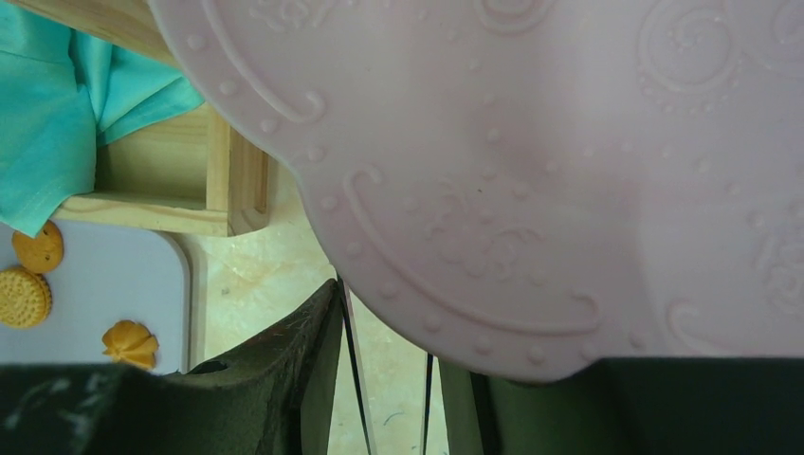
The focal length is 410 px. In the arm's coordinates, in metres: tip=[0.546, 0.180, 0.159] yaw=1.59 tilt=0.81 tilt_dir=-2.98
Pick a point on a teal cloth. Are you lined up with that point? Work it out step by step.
Teal cloth: pixel (84, 90)
Where the gripper would land if lowered vertically: (423, 247)
Error right in the image ≈ -0.231 m
Error up in the image ≈ 0.106 m
Image right, in the arm's axes = (cos(yaw), sin(yaw)) = (cos(1.59), sin(1.59)) = (-0.019, 1.000)
Image up, in the arm's axes = (-sin(yaw), cos(yaw)) = (-1.000, -0.019)
Move = error right × image right + error up × image up = -0.231 × (-0.019, 1.000) + 0.106 × (-1.000, -0.019) = (-0.102, -0.233) m
New position = tip + move = (0.546, 0.180) + (-0.102, -0.233) = (0.444, -0.053) m
Distance to move = √((-0.102)² + (-0.233)²) = 0.254 m
Lined up (within 0.02 m)? 0.254 ≥ 0.02, so no
